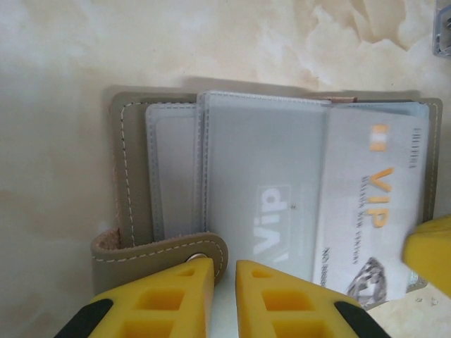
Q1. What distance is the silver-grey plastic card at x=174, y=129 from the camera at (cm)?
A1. 9

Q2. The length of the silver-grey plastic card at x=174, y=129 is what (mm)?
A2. 43

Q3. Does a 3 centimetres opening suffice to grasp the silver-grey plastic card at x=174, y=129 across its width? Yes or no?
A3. Yes.

